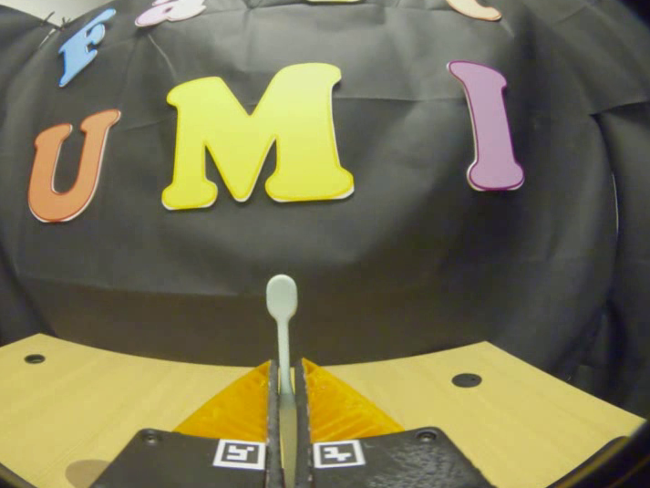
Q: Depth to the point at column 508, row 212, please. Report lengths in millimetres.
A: 490 mm
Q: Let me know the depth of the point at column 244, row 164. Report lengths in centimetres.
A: 48.9 cm
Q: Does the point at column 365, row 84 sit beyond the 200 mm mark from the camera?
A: yes
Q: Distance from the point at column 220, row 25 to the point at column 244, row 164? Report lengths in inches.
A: 18.5 in
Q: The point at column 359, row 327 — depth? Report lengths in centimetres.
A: 50.1 cm
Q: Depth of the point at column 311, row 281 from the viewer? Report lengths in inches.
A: 19.1 in
